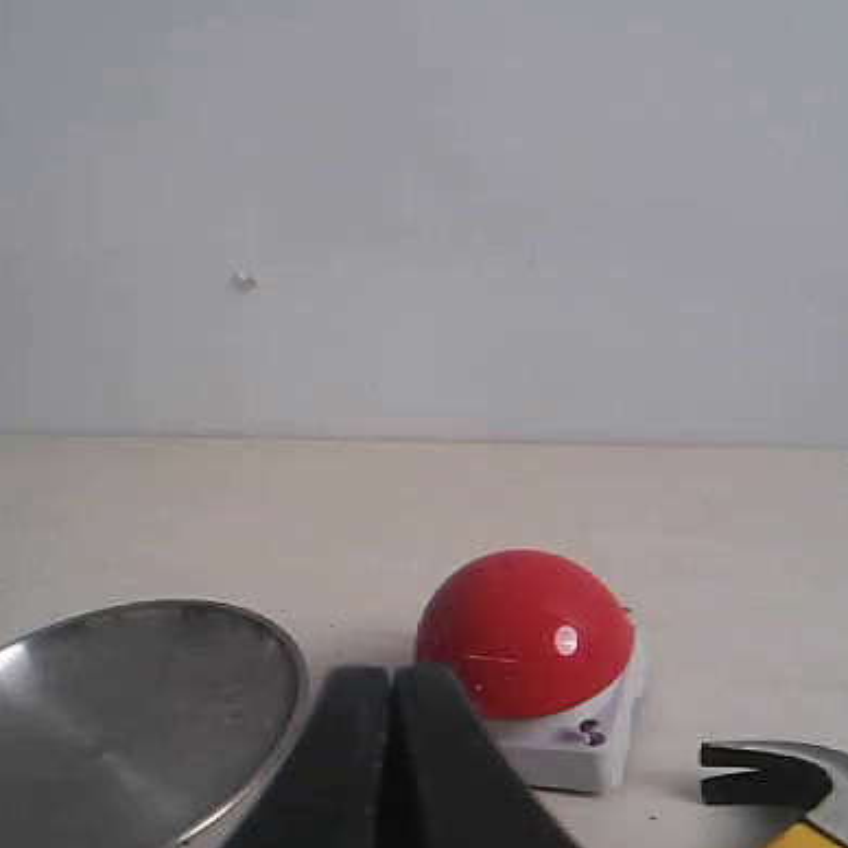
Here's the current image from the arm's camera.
1. Is the plate near <79, 746> right of the gripper or left of it?
Left
2. which way to nudge the arm for the button near <525, 639>, left or right
Right
3. how far do the fingers have to go forward to get to the plate near <79, 746>
Around 307 millimeters
